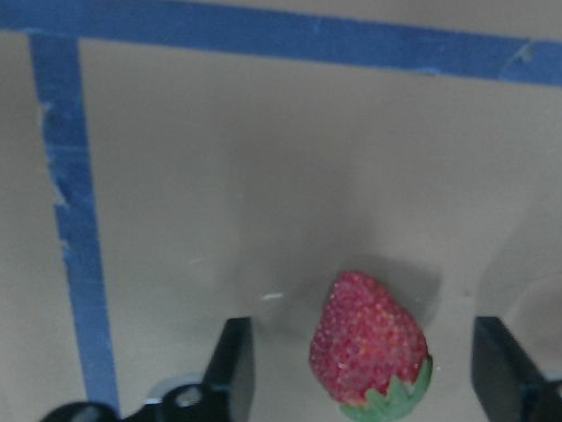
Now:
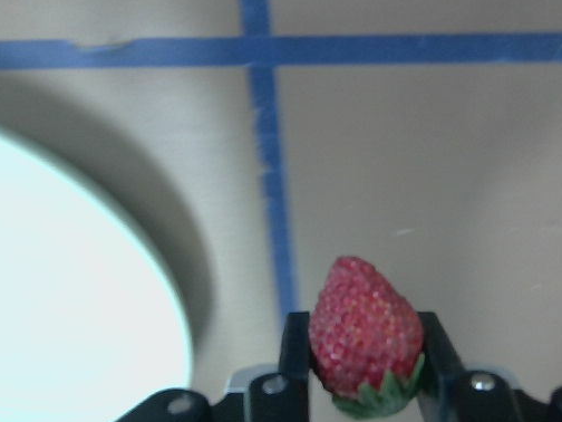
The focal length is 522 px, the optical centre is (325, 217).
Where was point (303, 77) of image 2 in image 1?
[127, 61]
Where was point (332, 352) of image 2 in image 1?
moved
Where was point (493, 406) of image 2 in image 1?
on the gripper
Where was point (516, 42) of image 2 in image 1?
[452, 46]
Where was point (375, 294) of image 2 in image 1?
moved
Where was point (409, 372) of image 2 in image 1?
moved
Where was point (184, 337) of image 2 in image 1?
out of view
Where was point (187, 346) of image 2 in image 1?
out of view
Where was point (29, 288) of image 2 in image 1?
out of view
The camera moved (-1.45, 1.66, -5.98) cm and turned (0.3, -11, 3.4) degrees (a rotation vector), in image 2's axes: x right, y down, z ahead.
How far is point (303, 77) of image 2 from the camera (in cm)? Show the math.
In image 1: (127, 61)
Lens distortion: small
Corrected for the turn = (127, 61) rotated by (-0.3, 11, -3.4) degrees = (227, 81)
Disparity in x = 227 - 303 = -76 px
Pixels from centre = 227 - 325 = -98 px
Depth = (focal length * move right - pixels from centre * move ahead) / disparity = (522 * (-1.45) - (-98) * (-5.98)) / (-76) = (-756.9 - 586.04) / (-76) = -1342.94 / (-76) = 17.7 cm
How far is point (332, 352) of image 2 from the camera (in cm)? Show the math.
In image 1: it moved, so can't triangulate
Estimated depth ~ 12.6 cm
